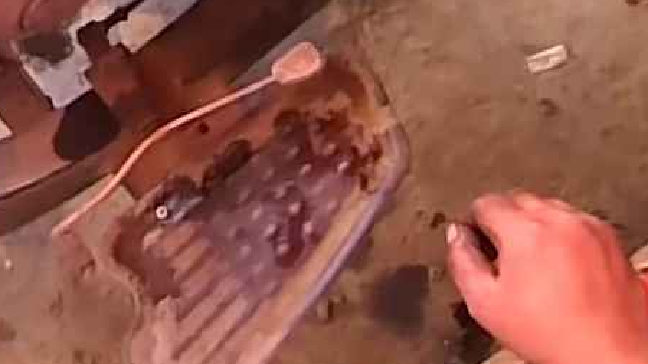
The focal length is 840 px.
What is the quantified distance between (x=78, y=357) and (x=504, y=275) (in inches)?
26.18

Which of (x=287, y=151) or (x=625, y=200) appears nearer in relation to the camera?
(x=287, y=151)

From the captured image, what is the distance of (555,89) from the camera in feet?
3.305

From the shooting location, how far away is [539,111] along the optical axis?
998mm

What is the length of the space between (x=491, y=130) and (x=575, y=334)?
513 mm

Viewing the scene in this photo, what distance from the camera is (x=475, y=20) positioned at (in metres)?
1.021

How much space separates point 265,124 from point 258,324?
0.560 feet

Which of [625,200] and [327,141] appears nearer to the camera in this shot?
[327,141]

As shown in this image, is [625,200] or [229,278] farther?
[625,200]

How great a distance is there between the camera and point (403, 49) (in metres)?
1.025

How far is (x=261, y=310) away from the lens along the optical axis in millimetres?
690

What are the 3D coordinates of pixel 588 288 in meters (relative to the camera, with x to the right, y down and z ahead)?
(0.152, 0.063, 0.499)

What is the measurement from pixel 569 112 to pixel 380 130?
0.372 meters

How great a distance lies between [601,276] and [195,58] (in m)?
0.388

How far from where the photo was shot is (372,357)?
3.262ft

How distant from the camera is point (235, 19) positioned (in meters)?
0.731

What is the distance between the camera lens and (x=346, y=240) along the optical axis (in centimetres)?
69.8

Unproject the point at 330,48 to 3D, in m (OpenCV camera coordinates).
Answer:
(0.005, -0.158, 1.018)

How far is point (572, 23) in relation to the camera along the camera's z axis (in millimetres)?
1018

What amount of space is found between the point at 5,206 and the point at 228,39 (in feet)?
0.770

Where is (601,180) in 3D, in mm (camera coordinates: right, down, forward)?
(313, 0, 992)
